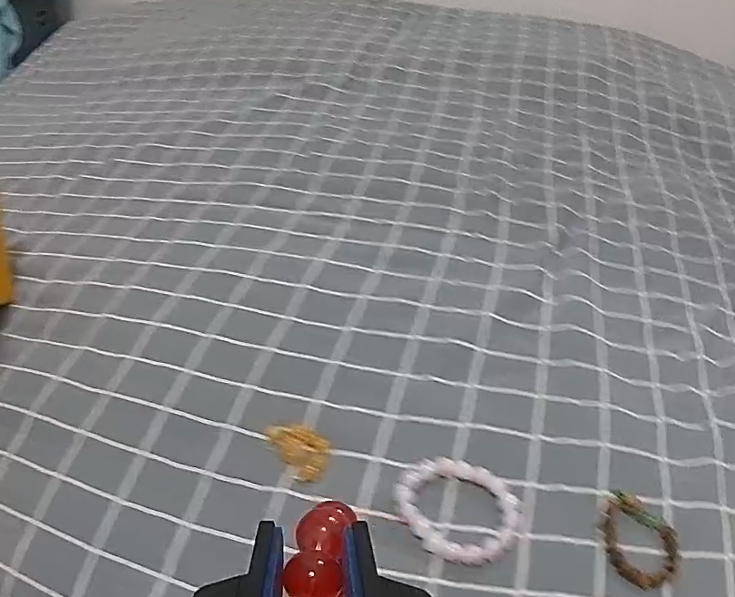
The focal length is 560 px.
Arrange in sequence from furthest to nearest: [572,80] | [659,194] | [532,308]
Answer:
[572,80] > [659,194] > [532,308]

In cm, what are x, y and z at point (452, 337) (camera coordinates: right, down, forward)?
(6.5, 2.9, 42.6)

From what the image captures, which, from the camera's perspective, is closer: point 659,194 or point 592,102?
point 659,194

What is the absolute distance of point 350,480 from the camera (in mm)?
329

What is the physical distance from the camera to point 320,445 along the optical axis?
34.5cm

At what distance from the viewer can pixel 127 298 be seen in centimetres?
45.3

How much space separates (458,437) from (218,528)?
16.4 centimetres

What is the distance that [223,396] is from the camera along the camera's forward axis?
377 mm

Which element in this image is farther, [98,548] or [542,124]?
[542,124]

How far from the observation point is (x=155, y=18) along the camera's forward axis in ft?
3.19

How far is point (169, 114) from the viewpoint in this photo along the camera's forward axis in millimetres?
743

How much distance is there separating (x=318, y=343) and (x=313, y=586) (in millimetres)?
313

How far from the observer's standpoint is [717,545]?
29.0cm

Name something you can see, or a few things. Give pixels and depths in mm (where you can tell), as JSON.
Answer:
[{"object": "grey checked bedspread", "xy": [394, 220], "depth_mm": 544}, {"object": "brown bead bracelet", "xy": [639, 552]}, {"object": "pink bead bracelet", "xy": [457, 520]}]

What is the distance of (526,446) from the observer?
349 mm

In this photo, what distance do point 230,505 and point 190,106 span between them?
0.63 m

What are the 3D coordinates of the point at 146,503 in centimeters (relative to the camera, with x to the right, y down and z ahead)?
(-13.7, 12.4, 30.9)

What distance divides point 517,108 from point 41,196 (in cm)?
63.2
